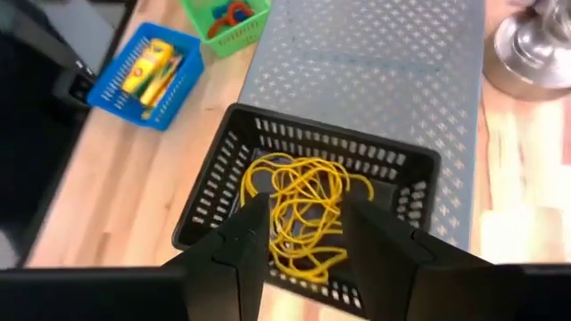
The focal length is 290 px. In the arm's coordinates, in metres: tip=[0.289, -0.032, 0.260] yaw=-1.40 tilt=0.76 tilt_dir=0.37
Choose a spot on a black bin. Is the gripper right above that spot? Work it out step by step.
Black bin: at (308, 218)
Going straight down, the gripper lands at: (326, 243)
Error right in the image ≈ -0.015 m
Error up in the image ≈ 0.020 m
Image right, in the arm's axes = (cos(yaw), sin(yaw)) = (cos(-1.40), sin(-1.40)) = (0.170, -0.985)
Image up, in the arm's axes = (-sin(yaw), cos(yaw)) = (0.985, 0.170)
Move = error right × image right + error up × image up = -0.015 × (0.170, -0.985) + 0.020 × (0.985, 0.170) = (0.017, 0.018) m
Goal = tip + move = (0.289, -0.032) + (0.017, 0.018) = (0.306, -0.014) m
Distance to move = √(0.017² + 0.018²) = 0.025 m
Lined up (within 0.02 m)? 0.025 ≥ 0.02, so no
